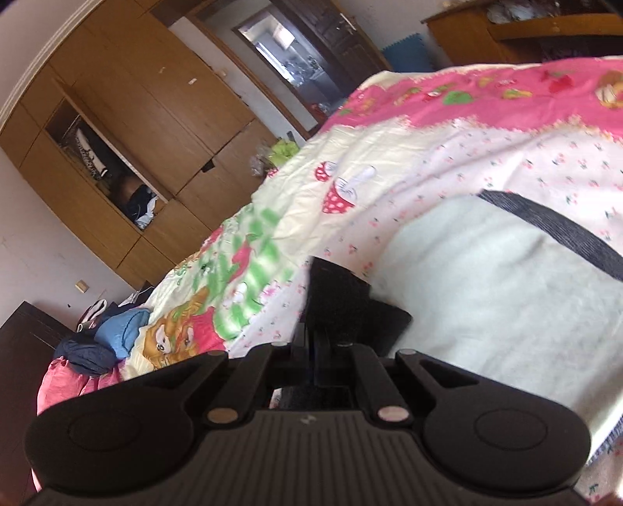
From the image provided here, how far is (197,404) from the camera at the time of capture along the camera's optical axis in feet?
0.205

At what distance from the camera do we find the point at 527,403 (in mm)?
49

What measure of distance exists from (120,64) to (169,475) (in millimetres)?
2422

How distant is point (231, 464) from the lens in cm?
4.1

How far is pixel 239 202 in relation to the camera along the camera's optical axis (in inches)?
83.72

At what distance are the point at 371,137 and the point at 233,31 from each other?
3.642 m

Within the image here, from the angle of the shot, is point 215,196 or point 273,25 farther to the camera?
point 273,25

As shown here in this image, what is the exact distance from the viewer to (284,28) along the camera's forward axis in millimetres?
2883

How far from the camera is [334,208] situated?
503 mm

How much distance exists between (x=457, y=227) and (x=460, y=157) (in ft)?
0.754

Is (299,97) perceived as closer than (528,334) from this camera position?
No

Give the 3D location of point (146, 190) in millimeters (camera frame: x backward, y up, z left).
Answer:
(-2207, 607, 1399)

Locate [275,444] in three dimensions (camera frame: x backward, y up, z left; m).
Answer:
(-0.047, -0.036, 0.006)

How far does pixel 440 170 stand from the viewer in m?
0.369

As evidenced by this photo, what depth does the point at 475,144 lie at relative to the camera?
0.353m

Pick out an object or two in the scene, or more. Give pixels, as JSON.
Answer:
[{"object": "pants", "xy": [343, 307]}, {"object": "dark band", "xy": [557, 228]}]

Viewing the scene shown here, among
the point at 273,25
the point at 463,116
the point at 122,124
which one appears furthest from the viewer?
the point at 273,25

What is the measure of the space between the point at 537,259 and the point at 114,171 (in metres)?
2.404
